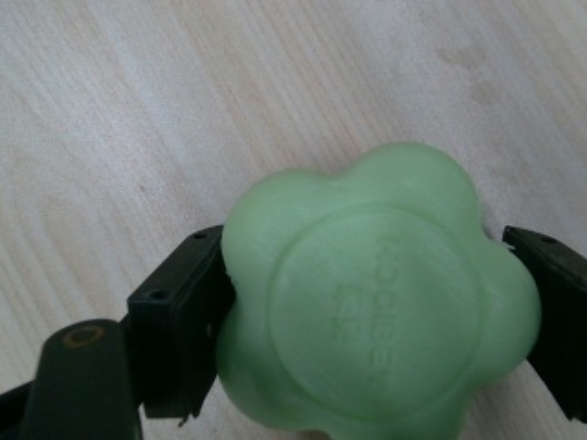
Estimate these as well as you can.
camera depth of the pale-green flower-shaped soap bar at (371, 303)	61 millimeters.
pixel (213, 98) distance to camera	108 millimeters.
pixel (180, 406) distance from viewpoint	70 millimeters.
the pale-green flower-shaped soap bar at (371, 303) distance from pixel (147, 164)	76 millimeters.
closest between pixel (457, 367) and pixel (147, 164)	Pixel (457, 367).
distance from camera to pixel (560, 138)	100 millimeters.
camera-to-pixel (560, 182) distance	100 millimeters.
